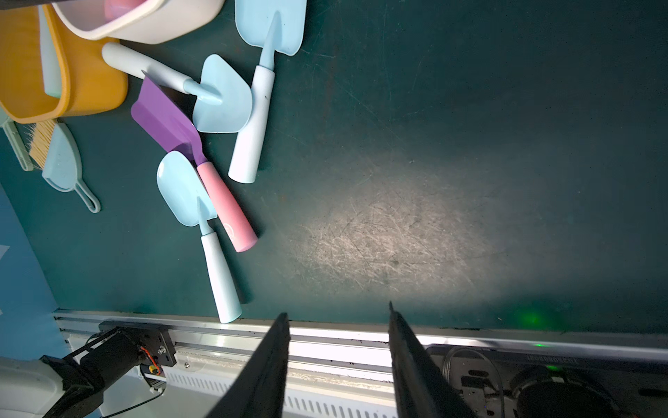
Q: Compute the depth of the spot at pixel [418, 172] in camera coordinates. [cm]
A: 19.8 cm
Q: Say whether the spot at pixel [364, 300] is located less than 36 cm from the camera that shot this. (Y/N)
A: Y
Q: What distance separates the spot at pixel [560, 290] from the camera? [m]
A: 0.181 m
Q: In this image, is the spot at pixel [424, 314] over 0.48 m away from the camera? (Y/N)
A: N
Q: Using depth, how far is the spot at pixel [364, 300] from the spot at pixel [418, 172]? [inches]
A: 5.2 in
